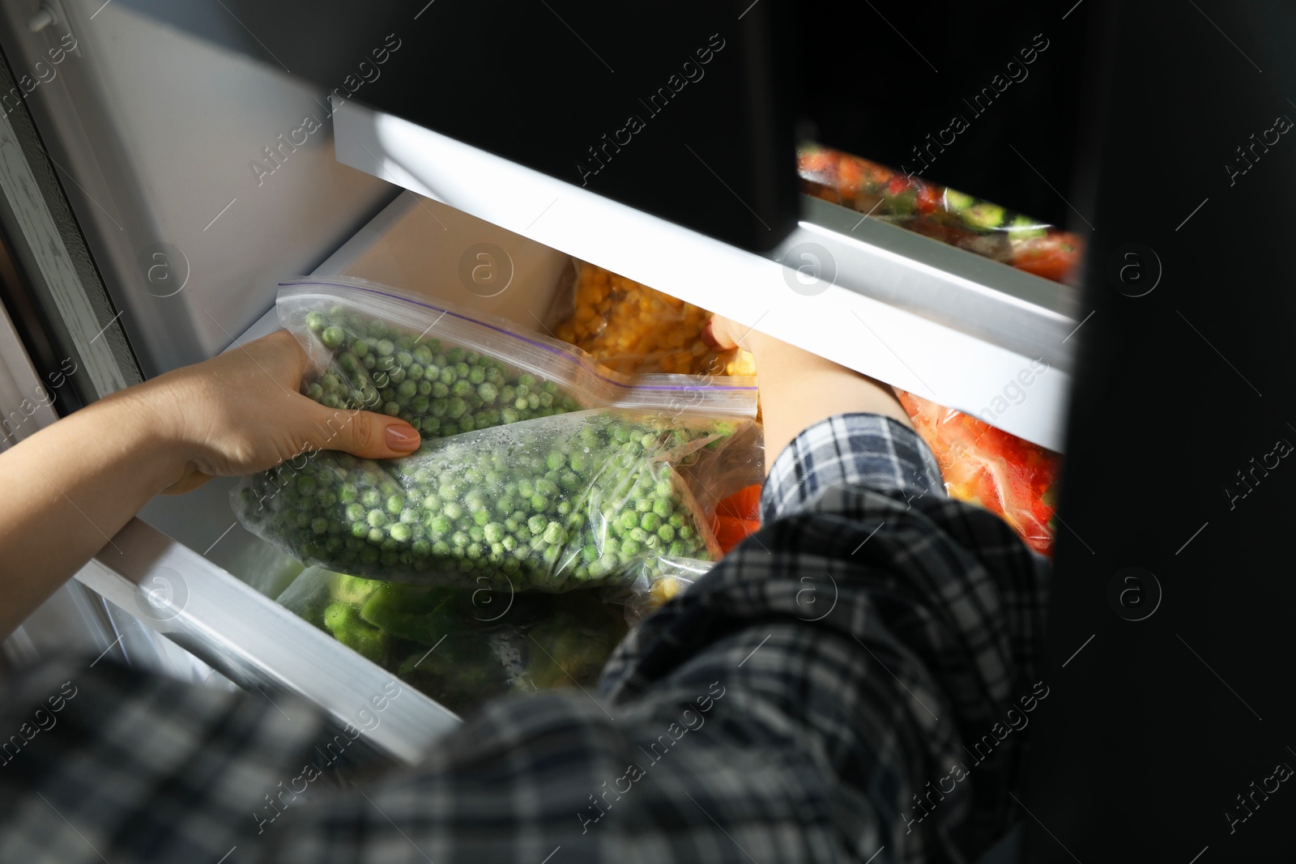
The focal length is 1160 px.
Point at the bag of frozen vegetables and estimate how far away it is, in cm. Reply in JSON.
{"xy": [488, 453], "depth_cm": 55.5}
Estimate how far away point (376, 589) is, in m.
0.576
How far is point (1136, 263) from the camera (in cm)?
30.2
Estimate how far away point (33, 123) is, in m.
0.495
